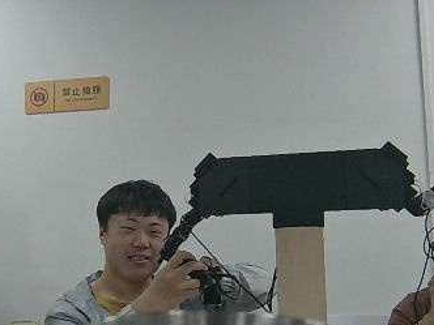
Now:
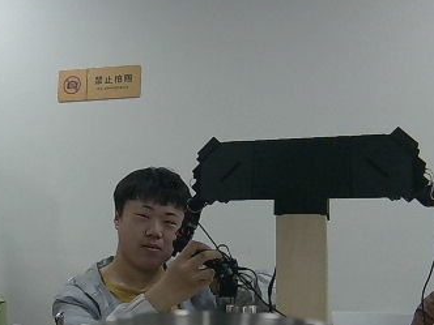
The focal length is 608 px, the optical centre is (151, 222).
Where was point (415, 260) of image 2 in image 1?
[382, 262]
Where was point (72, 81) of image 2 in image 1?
[39, 93]
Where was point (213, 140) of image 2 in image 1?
[209, 156]
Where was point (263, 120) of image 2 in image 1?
[232, 130]
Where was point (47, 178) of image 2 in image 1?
[17, 191]
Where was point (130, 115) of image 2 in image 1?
[99, 126]
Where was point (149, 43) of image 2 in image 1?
[116, 55]
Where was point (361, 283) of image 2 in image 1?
[332, 286]
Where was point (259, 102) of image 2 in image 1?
[227, 112]
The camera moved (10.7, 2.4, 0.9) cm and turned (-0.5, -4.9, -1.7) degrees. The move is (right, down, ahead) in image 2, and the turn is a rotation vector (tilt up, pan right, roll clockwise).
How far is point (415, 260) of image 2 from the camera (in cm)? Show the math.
Match in image 1: (382, 262)
Lens distortion: small
With the camera's turn undone = (382, 262) rotated by (0.5, 4.9, 1.7) degrees = (442, 266)
Disparity in x = 442 - 415 = 27 px
Pixels from centre = 442 - 151 = 291 px
Depth = (focal length * move right - pixels from centre * move ahead) / disparity = (608 * 10.7 - 291 * 0.9) / 27 = (6505.6 - 261.9) / 27 = 6243.7 / 27 = 231.2 cm
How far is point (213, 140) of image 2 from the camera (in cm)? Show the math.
Match in image 1: (209, 156)
Lens distortion: small
With the camera's turn undone = (209, 156) rotated by (0.5, 4.9, 1.7) degrees = (264, 152)
Disparity in x = 264 - 213 = 51 px
Pixels from centre = 264 - 151 = 113 px
Depth = (focal length * move right - pixels from centre * move ahead) / disparity = (608 * 10.7 - 113 * 0.9) / 51 = (6505.6 - 101.7) / 51 = 6403.9 / 51 = 125.6 cm
